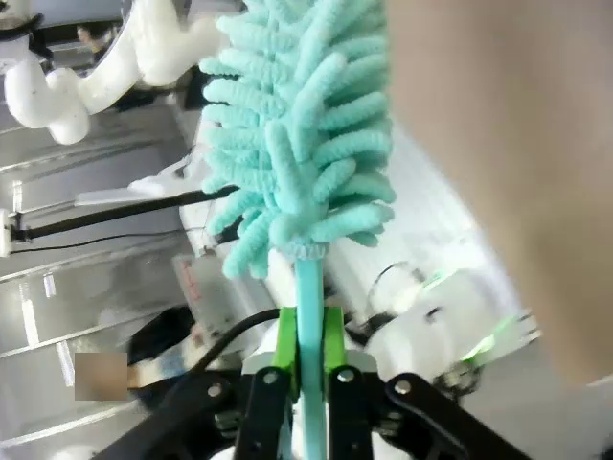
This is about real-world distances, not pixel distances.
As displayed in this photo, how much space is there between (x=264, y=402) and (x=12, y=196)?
13.055ft

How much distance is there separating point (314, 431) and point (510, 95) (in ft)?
1.32

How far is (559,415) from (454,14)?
1521 mm

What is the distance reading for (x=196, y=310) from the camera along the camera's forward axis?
0.96 meters

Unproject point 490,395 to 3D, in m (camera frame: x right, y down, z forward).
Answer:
(0.838, 0.718, 1.301)

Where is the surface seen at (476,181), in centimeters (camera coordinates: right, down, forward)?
(21.9, -7.1, 40.5)

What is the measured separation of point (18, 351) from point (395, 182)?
3148 mm

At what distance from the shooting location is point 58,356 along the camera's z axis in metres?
2.29

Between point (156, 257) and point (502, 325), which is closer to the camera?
point (502, 325)

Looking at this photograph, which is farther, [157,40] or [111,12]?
[111,12]

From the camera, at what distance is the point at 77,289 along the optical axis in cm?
262.0

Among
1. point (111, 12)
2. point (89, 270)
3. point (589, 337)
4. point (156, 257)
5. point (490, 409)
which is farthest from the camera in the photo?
point (111, 12)

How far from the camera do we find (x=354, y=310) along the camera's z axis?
851 millimetres

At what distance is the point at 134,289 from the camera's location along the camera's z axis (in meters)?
2.94

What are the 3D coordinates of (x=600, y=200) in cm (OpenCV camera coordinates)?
(32.3, -4.0, 28.0)

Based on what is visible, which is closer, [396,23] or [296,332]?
[296,332]

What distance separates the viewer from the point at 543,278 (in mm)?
355

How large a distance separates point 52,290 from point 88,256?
1.617 ft

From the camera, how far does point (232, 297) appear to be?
3.600 feet

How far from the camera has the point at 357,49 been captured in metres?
0.10

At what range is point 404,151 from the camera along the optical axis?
64.5 centimetres

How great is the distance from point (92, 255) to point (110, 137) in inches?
64.95

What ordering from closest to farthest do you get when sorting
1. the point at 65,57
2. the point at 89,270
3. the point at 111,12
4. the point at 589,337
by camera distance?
1. the point at 589,337
2. the point at 89,270
3. the point at 65,57
4. the point at 111,12
